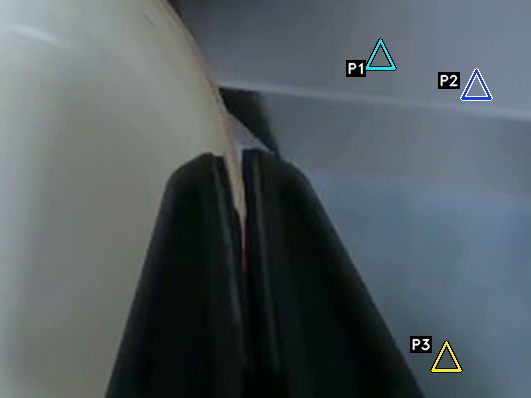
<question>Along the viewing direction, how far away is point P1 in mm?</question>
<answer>568 mm</answer>
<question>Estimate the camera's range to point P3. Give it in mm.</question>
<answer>913 mm</answer>
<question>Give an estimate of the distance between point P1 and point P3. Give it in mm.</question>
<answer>467 mm</answer>
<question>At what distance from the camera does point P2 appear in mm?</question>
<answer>551 mm</answer>
